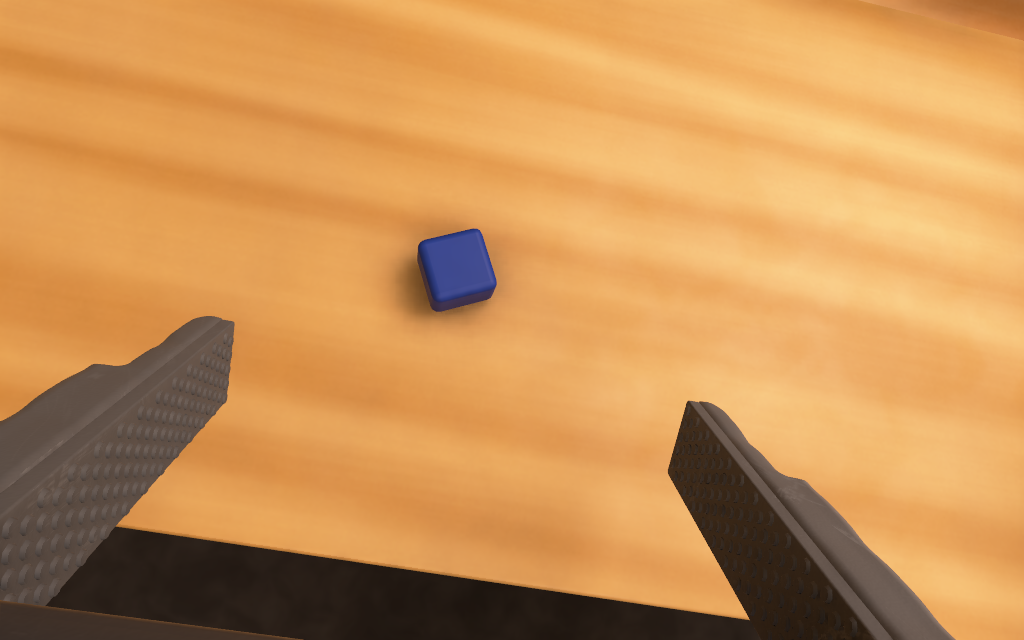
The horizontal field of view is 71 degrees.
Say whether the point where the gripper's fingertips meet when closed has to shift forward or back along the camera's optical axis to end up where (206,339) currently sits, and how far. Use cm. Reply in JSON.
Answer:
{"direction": "back", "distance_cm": 2.8}

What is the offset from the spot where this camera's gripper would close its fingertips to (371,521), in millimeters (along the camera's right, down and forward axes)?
(-33, 46, 39)

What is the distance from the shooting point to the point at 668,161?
0.298 m

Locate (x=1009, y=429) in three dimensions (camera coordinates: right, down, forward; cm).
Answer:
(20.0, 4.4, 28.9)

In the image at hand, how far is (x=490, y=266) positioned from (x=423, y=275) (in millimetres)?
25

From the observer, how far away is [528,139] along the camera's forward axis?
0.954ft

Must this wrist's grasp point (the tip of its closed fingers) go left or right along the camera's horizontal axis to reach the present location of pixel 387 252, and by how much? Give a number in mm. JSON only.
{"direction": "left", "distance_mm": 32}

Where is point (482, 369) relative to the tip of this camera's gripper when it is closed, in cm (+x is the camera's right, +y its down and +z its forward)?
(0.4, -0.5, 5.8)

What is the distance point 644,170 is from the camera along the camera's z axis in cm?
29.5

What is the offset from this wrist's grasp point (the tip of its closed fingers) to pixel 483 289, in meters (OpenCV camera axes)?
(0.005, -0.034, 0.048)

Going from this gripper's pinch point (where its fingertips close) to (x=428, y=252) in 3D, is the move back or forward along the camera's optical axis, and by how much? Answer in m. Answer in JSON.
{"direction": "forward", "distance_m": 0.047}

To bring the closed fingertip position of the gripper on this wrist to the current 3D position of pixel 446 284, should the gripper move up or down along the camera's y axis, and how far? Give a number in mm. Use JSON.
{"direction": "up", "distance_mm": 35}

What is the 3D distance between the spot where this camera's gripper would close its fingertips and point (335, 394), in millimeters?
68

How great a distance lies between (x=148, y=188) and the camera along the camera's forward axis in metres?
0.263

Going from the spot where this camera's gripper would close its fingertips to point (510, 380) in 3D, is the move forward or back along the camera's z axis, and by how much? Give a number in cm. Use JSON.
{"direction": "forward", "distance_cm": 5.8}

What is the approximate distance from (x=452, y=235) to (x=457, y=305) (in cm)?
2.6

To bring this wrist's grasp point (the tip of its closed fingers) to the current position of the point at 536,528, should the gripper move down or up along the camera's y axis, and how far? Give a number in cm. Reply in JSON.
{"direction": "down", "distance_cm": 5.0}

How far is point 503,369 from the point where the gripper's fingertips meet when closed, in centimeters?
6.0

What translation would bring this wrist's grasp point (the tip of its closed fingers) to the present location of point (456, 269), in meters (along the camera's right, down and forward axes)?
(-0.005, -0.041, 0.047)

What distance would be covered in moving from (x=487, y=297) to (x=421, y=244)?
0.031 meters
